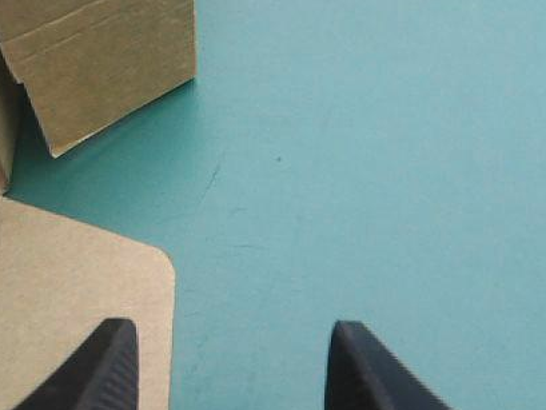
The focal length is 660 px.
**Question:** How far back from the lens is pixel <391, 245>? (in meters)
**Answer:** Approximately 0.365 meters

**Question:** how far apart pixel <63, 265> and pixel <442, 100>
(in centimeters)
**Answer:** Approximately 23.8 centimeters

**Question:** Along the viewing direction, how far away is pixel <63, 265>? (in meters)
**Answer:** Approximately 0.344 meters

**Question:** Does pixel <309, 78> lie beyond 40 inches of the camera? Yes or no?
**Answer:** No

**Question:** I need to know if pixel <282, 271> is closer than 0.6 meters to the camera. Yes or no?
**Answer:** Yes

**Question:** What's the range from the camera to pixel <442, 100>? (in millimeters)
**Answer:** Approximately 401 millimeters

